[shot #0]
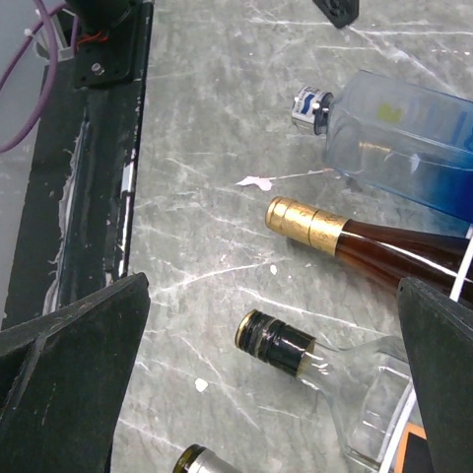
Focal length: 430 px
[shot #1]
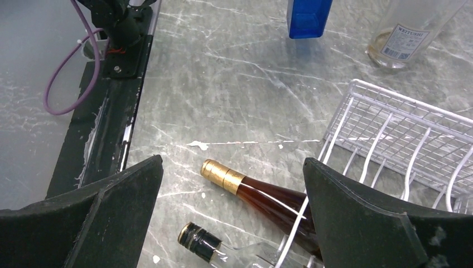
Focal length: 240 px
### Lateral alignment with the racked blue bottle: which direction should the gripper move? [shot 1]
right

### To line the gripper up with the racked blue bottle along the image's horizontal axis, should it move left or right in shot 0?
right

